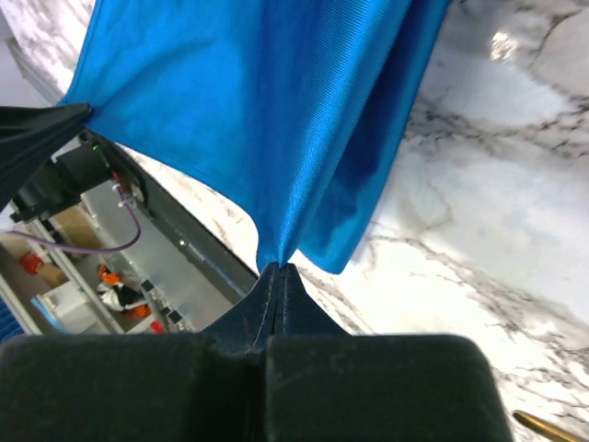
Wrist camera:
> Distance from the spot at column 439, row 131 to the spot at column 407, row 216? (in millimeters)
56 mm.
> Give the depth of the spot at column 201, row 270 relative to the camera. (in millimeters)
548 mm.
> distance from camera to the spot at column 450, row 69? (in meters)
0.142 m.
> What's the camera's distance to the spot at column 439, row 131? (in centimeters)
16.0 cm.
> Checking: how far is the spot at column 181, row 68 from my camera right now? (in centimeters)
22.5 cm.
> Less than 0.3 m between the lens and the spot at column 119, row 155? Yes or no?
No.
